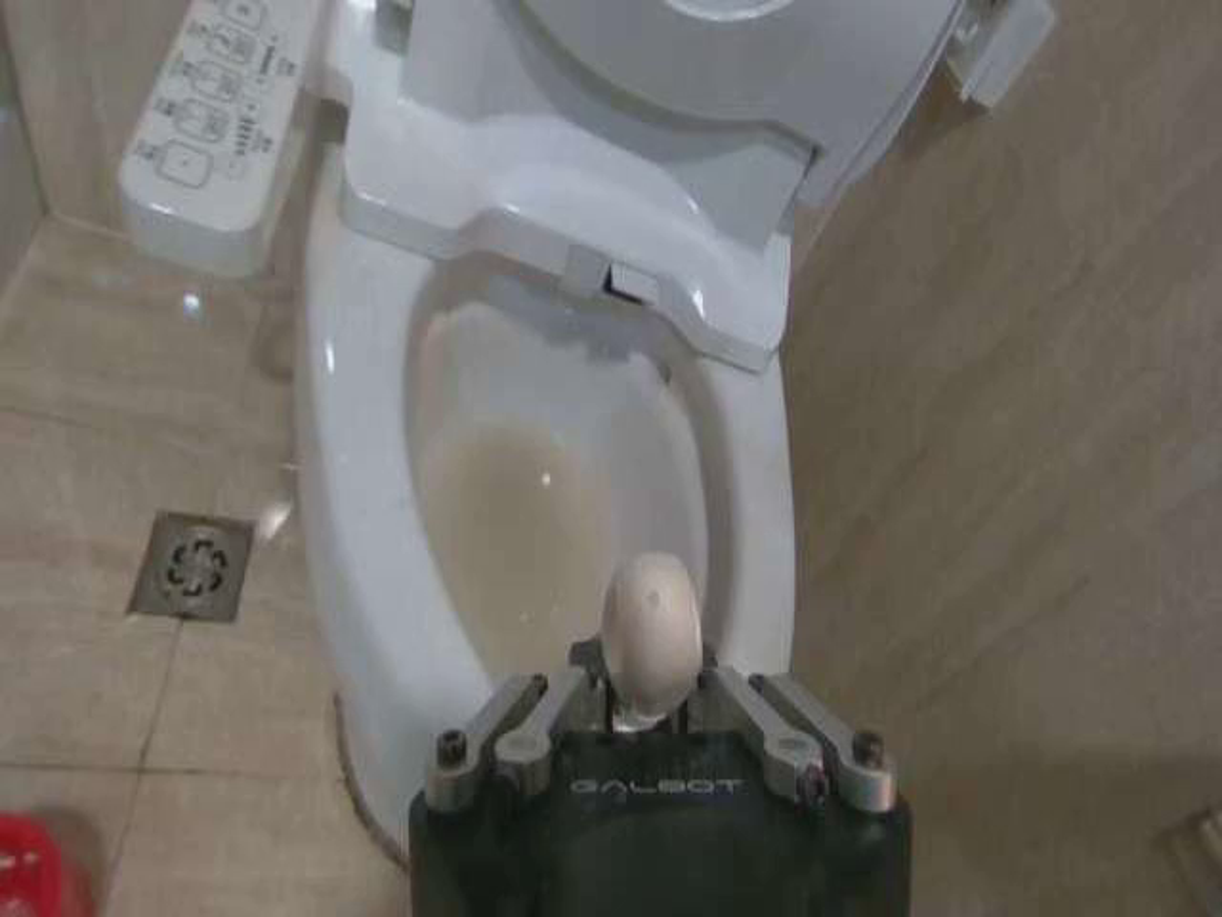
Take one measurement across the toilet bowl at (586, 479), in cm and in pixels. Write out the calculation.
Real size ≈ 37.5 cm
Edges: (303, 499), (787, 465)
Apparent size = √((787 - 303)² + (499 - 465)²) = 485 px
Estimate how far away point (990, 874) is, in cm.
62.7
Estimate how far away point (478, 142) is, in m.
0.473
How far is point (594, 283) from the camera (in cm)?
52.8
